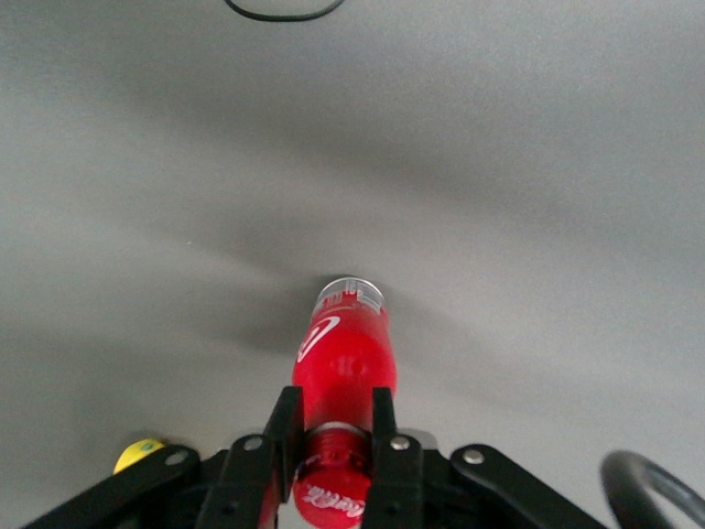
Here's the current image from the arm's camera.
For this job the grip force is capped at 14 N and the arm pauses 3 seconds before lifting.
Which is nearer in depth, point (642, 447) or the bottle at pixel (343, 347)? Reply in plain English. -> The bottle at pixel (343, 347) is closest.
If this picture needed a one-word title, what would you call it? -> Grasp
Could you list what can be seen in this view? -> There is a red bottle, a black gripper, black cable and a partly hidden yellow object on a pale gray surface.
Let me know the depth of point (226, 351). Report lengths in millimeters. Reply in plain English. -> Depth: 330 millimeters.
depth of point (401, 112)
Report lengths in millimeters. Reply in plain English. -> 295 millimeters.
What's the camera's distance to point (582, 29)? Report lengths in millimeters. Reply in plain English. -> Depth: 285 millimeters.
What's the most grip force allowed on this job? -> 14 N
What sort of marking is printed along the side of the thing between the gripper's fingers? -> White curved stripe and lettering
